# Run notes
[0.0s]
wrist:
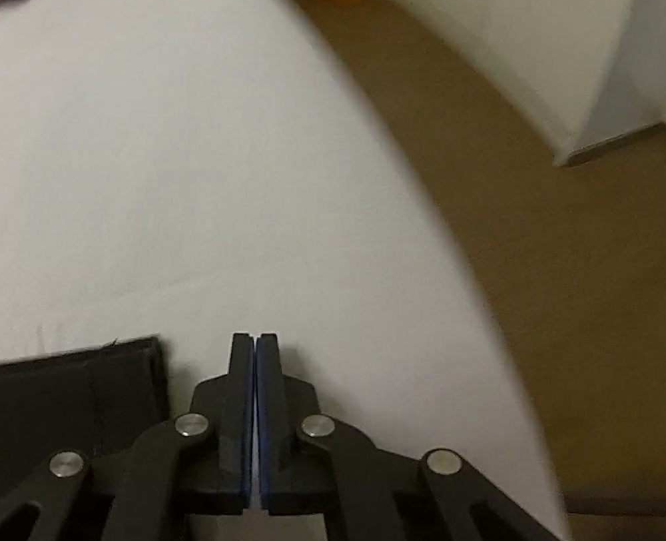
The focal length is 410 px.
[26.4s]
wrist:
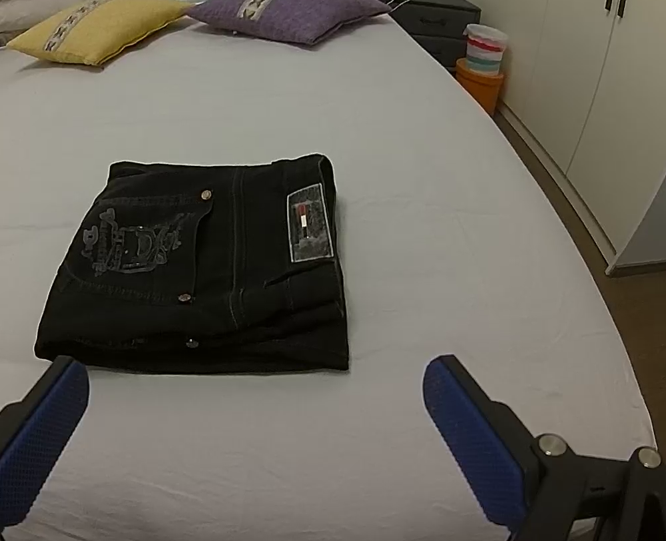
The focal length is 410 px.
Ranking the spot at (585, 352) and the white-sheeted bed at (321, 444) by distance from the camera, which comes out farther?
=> spot at (585, 352)
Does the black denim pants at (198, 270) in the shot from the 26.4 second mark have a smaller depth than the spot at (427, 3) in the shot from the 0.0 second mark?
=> yes
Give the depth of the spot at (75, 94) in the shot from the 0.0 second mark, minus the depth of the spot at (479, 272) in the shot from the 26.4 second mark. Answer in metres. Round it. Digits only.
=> -0.14
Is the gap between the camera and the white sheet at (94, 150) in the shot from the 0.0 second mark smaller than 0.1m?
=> no
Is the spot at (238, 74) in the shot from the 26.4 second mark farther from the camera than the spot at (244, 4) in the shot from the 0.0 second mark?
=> yes
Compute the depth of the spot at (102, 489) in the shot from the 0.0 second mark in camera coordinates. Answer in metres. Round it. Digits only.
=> 0.06
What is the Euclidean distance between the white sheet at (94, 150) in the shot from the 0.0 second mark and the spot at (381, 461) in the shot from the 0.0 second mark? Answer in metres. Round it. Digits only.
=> 0.26
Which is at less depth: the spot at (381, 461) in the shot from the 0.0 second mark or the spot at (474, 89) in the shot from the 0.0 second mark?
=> spot at (381, 461) in the shot from the 0.0 second mark
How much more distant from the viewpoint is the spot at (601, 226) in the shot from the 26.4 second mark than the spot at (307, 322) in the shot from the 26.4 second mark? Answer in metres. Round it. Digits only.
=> 0.90
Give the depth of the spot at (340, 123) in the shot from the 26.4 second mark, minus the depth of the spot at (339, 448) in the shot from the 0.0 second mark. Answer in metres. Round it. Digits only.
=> 0.53
